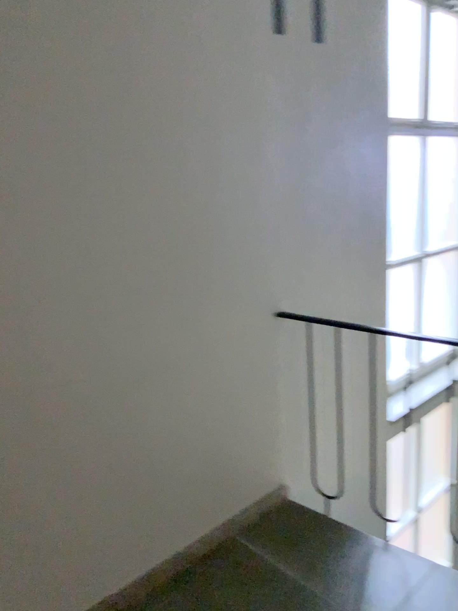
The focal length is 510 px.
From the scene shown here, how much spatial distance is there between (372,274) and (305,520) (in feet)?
4.36

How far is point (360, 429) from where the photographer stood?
114 inches

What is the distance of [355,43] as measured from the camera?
242cm

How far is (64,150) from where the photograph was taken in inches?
59.8

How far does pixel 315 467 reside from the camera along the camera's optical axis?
8.48 feet

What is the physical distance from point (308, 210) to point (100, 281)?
3.61 ft

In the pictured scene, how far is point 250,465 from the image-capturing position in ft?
7.51

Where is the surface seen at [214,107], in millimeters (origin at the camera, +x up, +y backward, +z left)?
(718, -1895, 50)

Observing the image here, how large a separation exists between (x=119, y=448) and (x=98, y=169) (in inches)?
37.8

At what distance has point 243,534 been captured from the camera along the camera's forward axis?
7.13 feet

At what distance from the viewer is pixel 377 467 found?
3.02 metres

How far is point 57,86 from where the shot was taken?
1479mm

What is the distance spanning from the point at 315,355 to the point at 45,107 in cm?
166

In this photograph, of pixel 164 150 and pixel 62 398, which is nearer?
pixel 62 398

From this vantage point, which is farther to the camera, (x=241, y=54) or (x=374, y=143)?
(x=374, y=143)

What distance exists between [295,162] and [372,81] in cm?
72

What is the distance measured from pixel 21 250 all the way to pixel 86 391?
507 millimetres

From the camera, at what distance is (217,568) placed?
1976 mm

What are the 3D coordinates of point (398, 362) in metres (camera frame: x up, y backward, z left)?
(-0.46, -3.66, -1.23)

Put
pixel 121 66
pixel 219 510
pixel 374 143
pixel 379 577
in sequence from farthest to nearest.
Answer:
1. pixel 374 143
2. pixel 219 510
3. pixel 379 577
4. pixel 121 66

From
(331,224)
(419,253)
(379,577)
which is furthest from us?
(419,253)

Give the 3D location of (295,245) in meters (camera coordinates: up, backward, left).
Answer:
(0.24, -2.31, -0.31)

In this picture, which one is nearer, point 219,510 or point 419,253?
point 219,510
